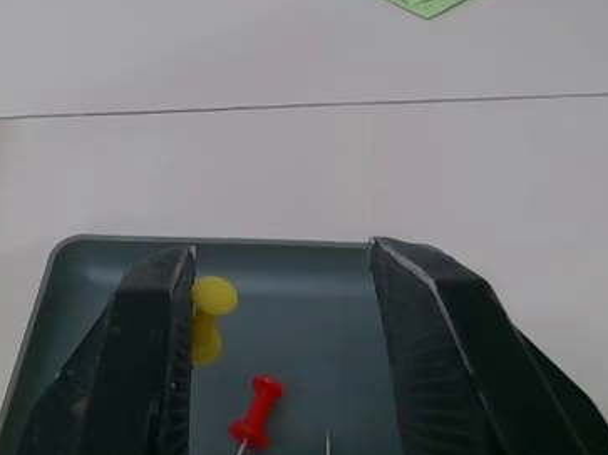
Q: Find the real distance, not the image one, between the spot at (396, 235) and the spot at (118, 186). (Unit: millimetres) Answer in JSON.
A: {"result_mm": 77}
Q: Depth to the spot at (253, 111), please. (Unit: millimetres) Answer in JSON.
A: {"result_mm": 207}
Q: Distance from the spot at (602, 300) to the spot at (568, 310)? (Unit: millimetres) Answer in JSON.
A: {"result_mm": 9}
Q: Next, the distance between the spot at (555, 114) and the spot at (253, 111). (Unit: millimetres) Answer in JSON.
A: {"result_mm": 95}
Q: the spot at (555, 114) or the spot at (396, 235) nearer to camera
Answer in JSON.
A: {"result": "spot at (396, 235)"}
